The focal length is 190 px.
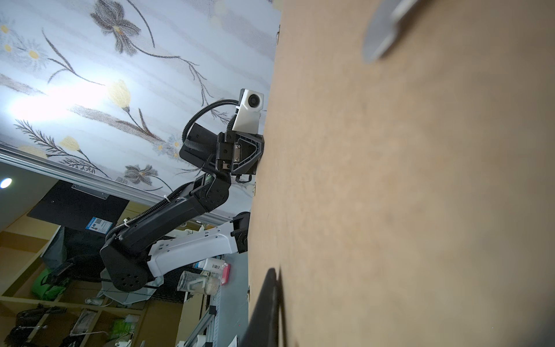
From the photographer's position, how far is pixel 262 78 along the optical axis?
65.8 cm

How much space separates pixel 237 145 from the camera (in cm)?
34.3

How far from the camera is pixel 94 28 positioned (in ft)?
1.72

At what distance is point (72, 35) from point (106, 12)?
112 mm

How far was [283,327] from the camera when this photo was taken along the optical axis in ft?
0.20

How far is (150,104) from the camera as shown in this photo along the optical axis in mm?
632

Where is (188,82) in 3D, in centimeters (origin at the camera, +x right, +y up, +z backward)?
(-30.3, 25.0, -62.4)

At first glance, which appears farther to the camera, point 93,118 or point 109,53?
point 93,118

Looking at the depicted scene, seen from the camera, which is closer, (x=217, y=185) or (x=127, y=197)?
(x=217, y=185)

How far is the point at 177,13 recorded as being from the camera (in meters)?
0.54

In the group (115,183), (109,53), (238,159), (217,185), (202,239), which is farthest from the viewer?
(115,183)

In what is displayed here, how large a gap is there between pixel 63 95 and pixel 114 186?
12.02 inches

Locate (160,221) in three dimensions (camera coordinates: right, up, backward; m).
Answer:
(-0.255, -0.108, -0.404)

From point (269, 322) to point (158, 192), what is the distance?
0.87 metres

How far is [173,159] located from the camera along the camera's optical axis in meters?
0.73

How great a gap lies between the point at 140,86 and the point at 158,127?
125 mm

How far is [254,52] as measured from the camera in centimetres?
61.9
